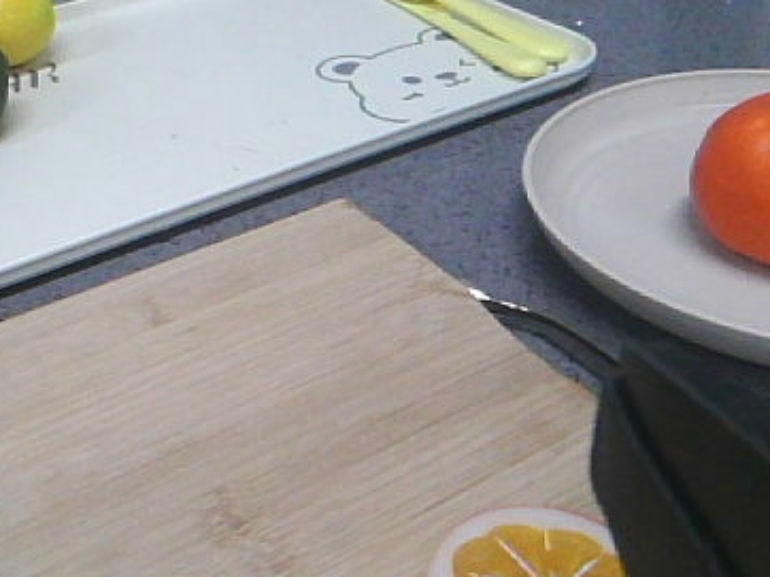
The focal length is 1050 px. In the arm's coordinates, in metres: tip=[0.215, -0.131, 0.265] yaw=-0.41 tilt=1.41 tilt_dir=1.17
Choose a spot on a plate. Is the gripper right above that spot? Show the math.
Plate: pixel (605, 165)
Where the gripper would land: below the picture
Gap right in the picture ≈ 0.147 m
Gap up in the picture ≈ 0.311 m
Picture right, in the arm's axes = (cos(yaw), sin(yaw)) = (cos(-0.41), sin(-0.41)) = (0.917, -0.399)
Picture up, in the arm's axes = (-sin(yaw), cos(yaw)) = (0.399, 0.917)
Move = gap right × picture right + gap up × picture up = 0.147 × (0.917, -0.399) + 0.311 × (0.399, 0.917) = (0.259, 0.227) m
New position = tip + move = (0.215, -0.131) + (0.259, 0.227) = (0.474, 0.096) m
Distance to move = √(0.259² + 0.227²) = 0.344 m
Lined up (within 0.02 m)? 0.344 ≥ 0.02, so no
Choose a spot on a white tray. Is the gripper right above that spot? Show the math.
White tray: pixel (194, 92)
Where the gripper would land: below the picture
Gap right in the picture ≈ -0.035 m
Gap up in the picture ≈ 0.414 m
Picture right, in the arm's axes = (cos(yaw), sin(yaw)) = (cos(-0.41), sin(-0.41)) = (0.917, -0.399)
Picture up, in the arm's axes = (-sin(yaw), cos(yaw)) = (0.399, 0.917)
Move = gap right × picture right + gap up × picture up = -0.035 × (0.917, -0.399) + 0.414 × (0.399, 0.917) = (0.133, 0.394) m
New position = tip + move = (0.215, -0.131) + (0.133, 0.394) = (0.348, 0.263) m
Distance to move = √(0.133² + 0.394²) = 0.416 m
Lined up (within 0.02 m)? 0.416 ≥ 0.02, so no
